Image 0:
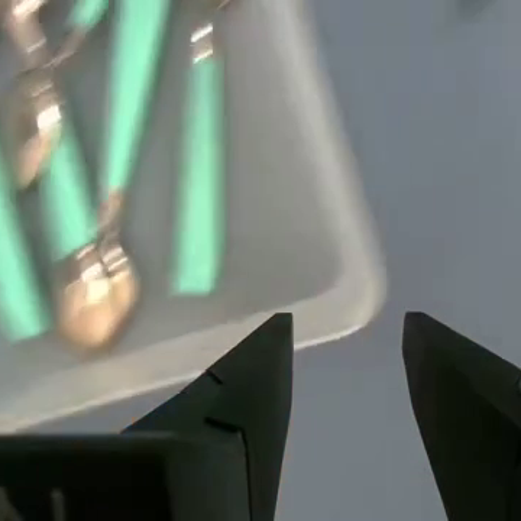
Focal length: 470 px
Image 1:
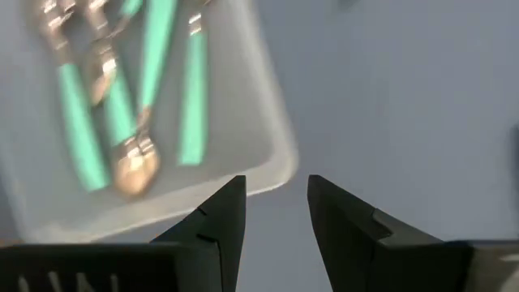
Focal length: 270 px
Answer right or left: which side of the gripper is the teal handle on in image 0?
left

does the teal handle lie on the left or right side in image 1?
left

